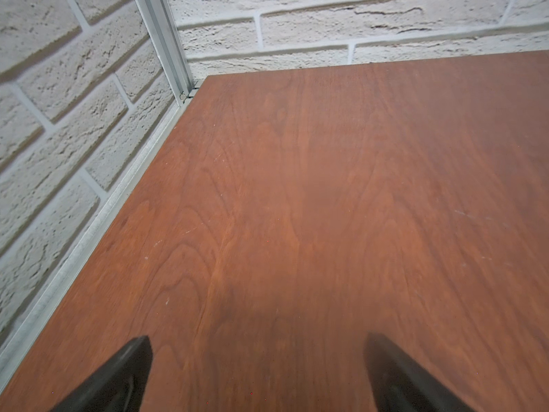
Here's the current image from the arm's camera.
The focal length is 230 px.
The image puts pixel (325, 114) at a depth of 28 centimeters.
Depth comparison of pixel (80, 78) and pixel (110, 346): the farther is pixel (80, 78).
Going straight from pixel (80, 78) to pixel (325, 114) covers 29 centimeters.
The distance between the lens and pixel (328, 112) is 29 centimeters.
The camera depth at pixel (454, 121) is 25 centimeters.
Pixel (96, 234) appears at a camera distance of 27 centimeters.
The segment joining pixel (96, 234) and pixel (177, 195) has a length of 13 centimeters.
